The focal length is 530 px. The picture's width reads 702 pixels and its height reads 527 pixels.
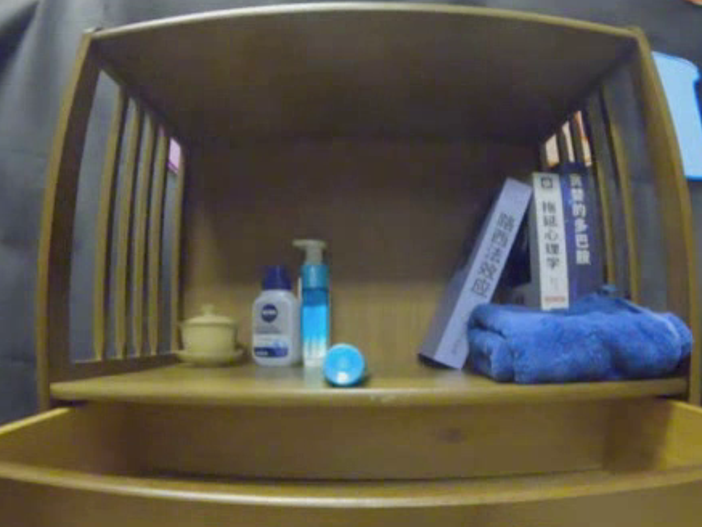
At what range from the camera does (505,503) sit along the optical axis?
0.160 m

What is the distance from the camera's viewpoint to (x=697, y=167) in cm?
80.0

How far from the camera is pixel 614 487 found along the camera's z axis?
6.37 inches

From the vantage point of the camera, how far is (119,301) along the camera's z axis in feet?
1.753

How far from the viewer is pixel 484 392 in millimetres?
363

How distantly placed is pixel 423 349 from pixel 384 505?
1.713 feet

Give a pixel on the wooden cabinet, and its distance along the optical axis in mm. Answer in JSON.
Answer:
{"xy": [367, 185], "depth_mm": 771}

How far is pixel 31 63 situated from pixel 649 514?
3.416 ft

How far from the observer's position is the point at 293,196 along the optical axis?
76.8 centimetres

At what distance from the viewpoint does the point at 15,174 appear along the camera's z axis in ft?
2.313

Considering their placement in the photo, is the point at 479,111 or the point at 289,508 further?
the point at 479,111

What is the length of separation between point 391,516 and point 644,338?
29.7cm

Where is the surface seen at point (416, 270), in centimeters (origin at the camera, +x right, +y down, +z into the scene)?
(9.3, 1.0, 74.7)

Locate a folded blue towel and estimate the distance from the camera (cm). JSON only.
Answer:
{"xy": [580, 339], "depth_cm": 36.8}

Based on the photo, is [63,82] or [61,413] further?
[63,82]

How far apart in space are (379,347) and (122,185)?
0.422 meters

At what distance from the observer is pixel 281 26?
1.545ft

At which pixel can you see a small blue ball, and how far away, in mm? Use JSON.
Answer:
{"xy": [344, 363], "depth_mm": 379}

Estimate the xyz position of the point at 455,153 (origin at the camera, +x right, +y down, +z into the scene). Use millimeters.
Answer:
(155, -197, 779)

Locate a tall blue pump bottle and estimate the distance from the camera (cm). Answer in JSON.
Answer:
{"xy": [314, 302], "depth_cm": 67.3}

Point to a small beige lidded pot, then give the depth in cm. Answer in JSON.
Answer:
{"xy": [209, 336], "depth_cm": 62.8}

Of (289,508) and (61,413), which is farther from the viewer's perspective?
(61,413)
